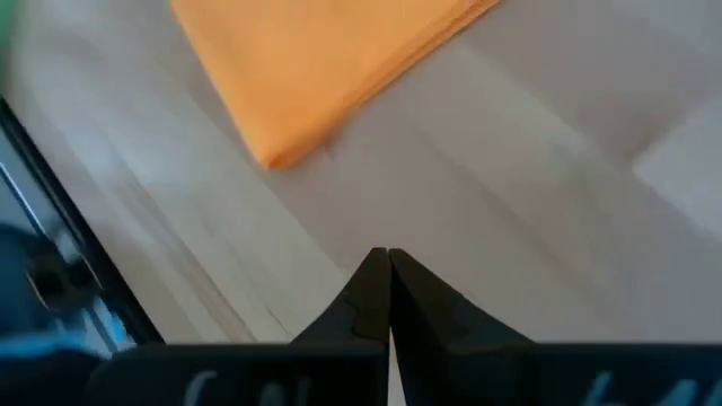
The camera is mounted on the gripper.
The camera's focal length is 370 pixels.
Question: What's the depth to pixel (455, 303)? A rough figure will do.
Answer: Roughly 7 centimeters from the viewpoint.

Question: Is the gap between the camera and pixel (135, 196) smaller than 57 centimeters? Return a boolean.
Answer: true

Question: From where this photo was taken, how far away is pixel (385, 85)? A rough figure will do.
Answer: Looks like 20 centimeters.

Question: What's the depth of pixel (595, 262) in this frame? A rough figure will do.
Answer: Its depth is about 16 centimeters.

